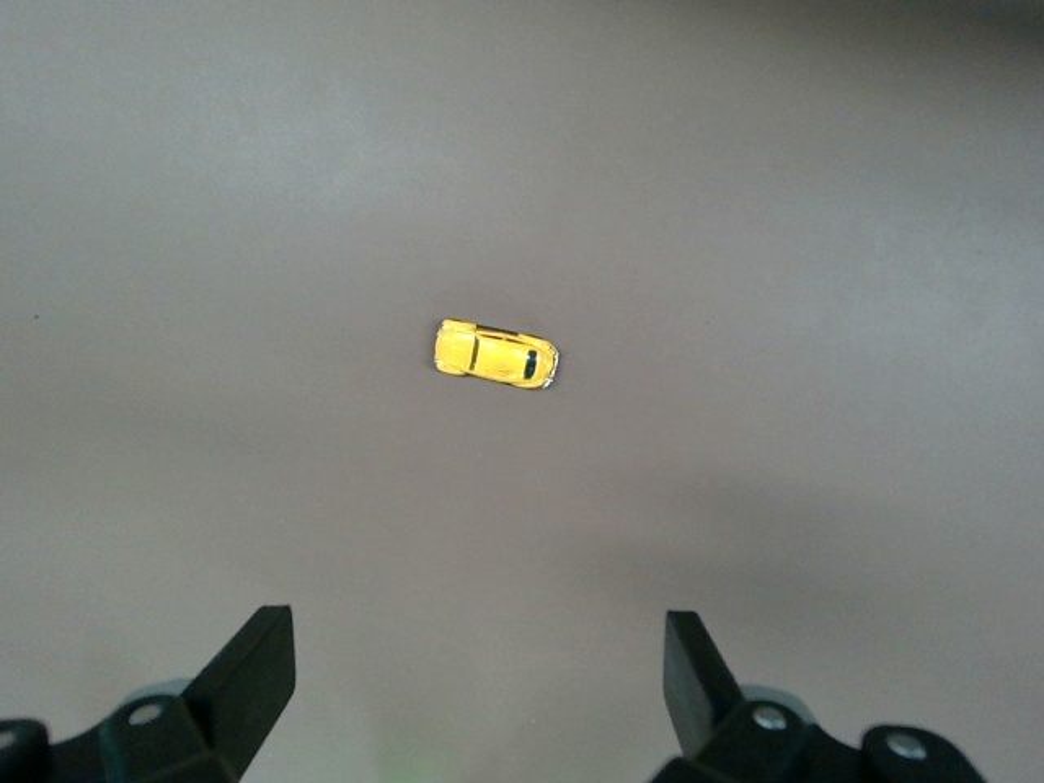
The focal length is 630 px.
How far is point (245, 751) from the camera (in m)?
0.123
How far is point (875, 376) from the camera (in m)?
0.574
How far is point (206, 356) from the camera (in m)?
0.588
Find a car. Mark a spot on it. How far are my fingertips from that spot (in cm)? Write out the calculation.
Where the fingertips would meet: pixel (484, 623), depth ≈ 16.4 cm
Car: pixel (495, 354), depth ≈ 54.6 cm
Ahead = object depth - fingertip depth = 54.6 - 16.4 = 38.2 cm
Right of the fingertips ≈ -1.6 cm
Down from the fingertips ≈ -9.4 cm
Total distance = sqrt(ahead^2 + right^2 + down^2) = sqrt(38.2^2 + (-1.6)^2 + (-9.4)^2) = 39.4 cm
